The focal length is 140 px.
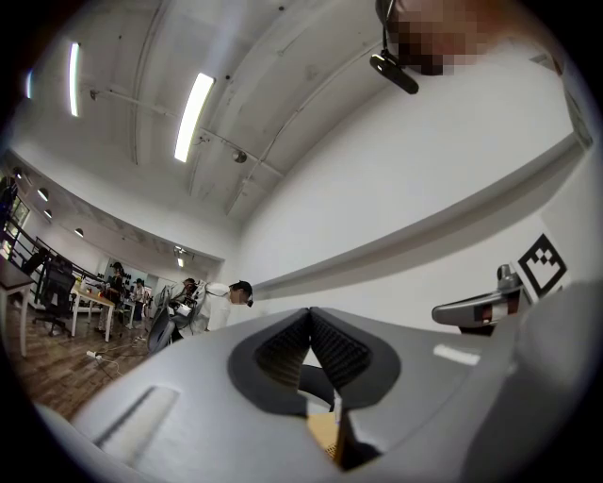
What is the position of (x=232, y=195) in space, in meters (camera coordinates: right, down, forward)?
(-1.427, -0.908, 2.610)

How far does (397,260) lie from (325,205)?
0.644 meters

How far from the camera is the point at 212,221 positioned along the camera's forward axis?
2.596 m

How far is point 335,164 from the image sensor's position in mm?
1158

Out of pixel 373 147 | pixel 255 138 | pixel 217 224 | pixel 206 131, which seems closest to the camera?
pixel 373 147

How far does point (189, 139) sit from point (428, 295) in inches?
100.37

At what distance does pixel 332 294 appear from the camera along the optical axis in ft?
3.072

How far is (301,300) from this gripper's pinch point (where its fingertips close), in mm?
1114

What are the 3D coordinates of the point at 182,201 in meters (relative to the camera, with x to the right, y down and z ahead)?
(-2.395, -0.782, 2.257)

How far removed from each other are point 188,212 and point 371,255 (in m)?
3.099

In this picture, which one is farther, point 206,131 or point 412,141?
point 206,131

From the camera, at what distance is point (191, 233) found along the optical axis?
7.339ft

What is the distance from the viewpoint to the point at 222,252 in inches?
99.78

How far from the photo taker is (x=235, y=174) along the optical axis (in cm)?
218.1

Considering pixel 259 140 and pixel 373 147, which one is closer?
pixel 373 147

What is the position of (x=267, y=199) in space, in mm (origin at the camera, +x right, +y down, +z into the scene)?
(-611, -700, 2308)

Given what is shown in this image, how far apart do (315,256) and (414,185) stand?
72.6 centimetres

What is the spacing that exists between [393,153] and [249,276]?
1.919m

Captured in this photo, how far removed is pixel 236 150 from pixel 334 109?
128.7cm

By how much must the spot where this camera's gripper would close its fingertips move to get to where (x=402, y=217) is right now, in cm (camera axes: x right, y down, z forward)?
(46.9, -16.6, 48.5)

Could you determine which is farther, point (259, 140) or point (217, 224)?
point (217, 224)

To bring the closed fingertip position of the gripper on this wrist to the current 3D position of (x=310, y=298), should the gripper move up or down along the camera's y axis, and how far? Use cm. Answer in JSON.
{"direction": "down", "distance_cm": 40.2}

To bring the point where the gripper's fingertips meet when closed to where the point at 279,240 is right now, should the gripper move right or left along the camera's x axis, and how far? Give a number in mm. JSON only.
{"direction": "left", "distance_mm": 253}

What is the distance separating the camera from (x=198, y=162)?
6.066 ft

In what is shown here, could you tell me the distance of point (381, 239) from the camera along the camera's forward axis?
668mm

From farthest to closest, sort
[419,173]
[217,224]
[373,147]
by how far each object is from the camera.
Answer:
[217,224] → [373,147] → [419,173]

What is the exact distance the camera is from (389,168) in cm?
72.7
